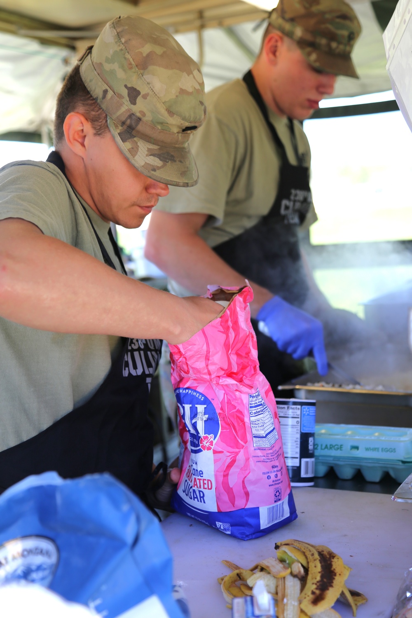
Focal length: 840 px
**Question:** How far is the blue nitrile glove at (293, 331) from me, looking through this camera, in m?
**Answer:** 1.709 meters.

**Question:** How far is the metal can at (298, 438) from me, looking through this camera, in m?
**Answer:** 1.340 meters.

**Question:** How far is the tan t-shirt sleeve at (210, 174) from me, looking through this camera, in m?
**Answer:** 1.789 meters.

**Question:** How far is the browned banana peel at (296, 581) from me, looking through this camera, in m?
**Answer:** 1.005 meters.

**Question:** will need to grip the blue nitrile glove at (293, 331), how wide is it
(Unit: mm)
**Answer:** 94 millimeters.

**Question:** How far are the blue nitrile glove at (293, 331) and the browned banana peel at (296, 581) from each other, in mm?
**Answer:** 761 millimeters.

